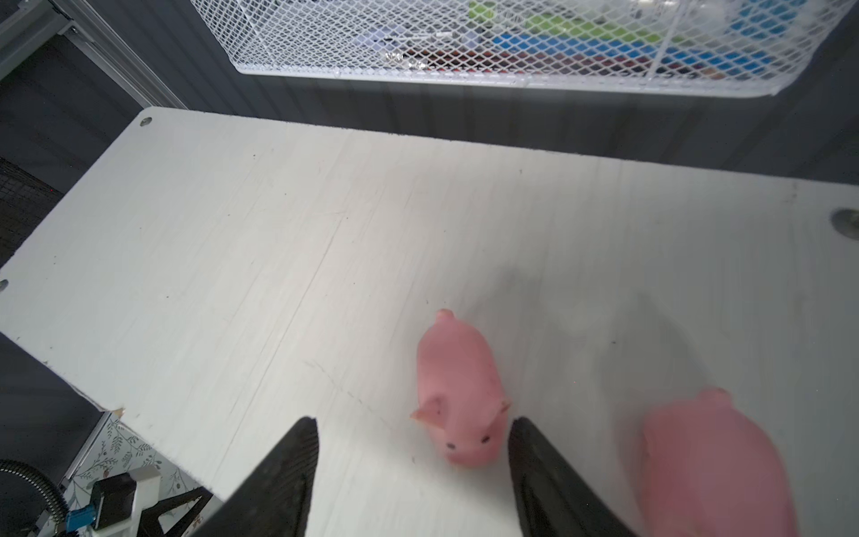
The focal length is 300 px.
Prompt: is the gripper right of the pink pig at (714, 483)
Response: no

